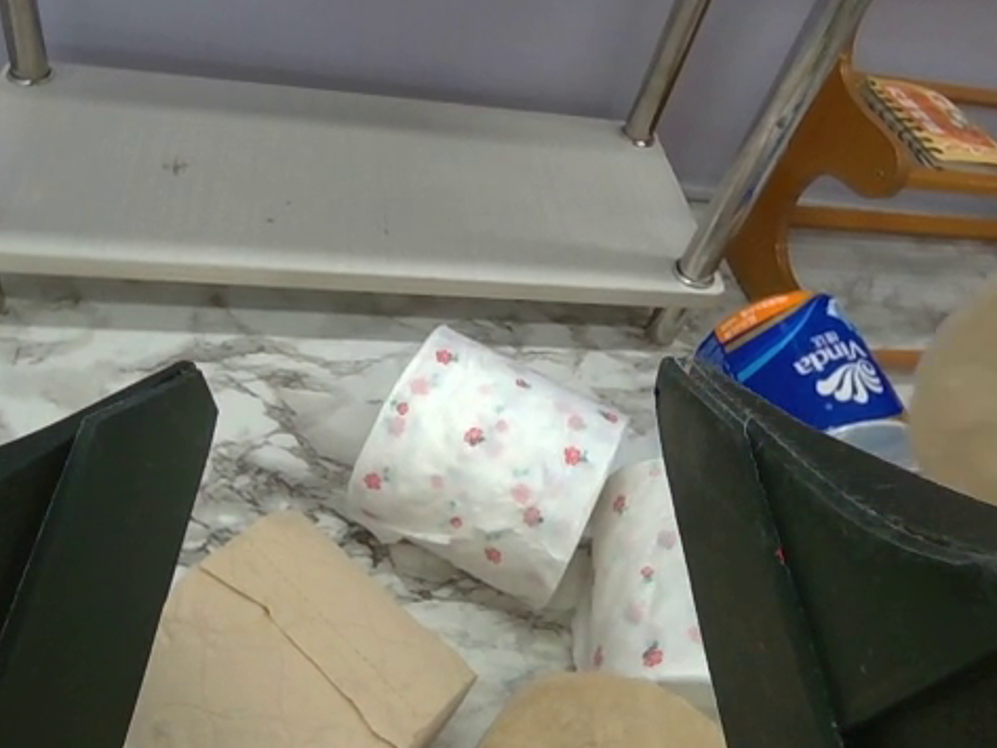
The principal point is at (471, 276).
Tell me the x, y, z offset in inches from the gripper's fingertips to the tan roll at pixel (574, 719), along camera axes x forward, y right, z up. 6.3, 1.8, -5.8
